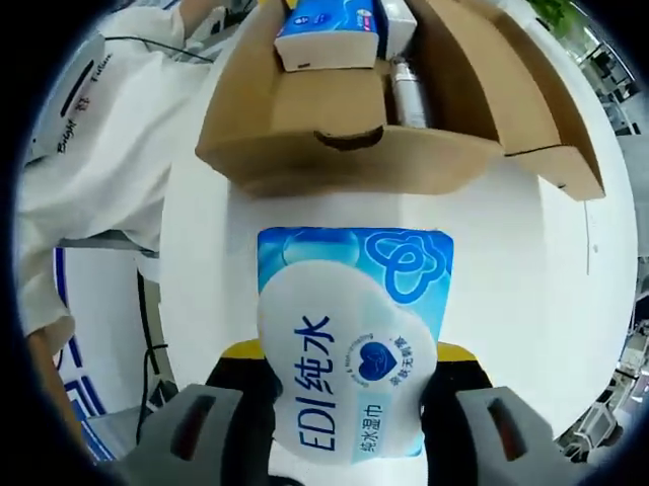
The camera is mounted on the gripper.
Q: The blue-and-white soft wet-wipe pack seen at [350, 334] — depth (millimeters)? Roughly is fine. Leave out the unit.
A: 72
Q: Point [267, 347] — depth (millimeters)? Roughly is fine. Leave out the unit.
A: 75
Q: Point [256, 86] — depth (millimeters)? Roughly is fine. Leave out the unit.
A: 128
